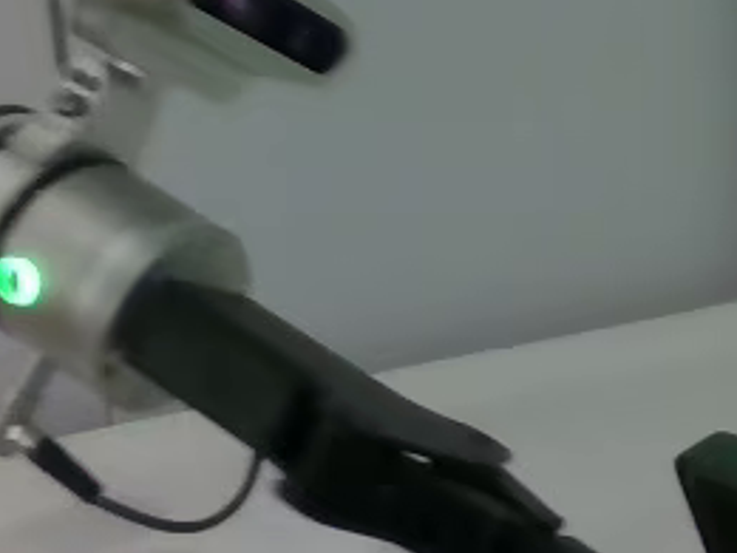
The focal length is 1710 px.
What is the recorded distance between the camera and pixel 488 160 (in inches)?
36.42

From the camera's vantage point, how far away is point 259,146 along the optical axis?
878 mm

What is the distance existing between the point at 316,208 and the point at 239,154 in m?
0.051

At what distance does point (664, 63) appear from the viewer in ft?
3.119

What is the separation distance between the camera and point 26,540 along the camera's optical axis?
720mm

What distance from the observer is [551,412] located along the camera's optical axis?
2.675 ft

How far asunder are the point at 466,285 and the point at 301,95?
144 mm

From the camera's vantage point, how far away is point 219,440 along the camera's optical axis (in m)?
0.826

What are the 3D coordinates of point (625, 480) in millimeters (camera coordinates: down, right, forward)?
(84, 106, 712)

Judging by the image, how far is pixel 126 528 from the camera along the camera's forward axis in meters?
0.720

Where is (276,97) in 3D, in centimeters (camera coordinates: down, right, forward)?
(-9.0, -4.7, 87.2)

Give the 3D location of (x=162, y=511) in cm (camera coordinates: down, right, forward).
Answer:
(9.6, -8.4, 73.6)

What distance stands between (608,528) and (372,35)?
32.5 cm

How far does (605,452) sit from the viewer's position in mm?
752

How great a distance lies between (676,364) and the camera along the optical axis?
87.5cm
